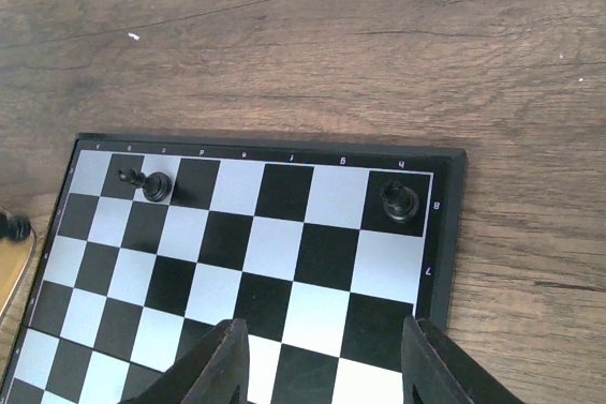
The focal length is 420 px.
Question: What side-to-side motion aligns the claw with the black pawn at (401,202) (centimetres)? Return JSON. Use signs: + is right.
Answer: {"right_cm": 3.5}

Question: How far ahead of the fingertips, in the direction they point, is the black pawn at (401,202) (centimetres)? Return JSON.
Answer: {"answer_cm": 9.9}

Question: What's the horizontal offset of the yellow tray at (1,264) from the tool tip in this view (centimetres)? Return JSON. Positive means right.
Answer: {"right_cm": -23.7}

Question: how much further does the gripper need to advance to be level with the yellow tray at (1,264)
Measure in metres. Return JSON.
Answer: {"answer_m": 0.180}

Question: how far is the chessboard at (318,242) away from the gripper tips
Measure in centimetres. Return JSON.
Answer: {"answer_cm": 12.5}

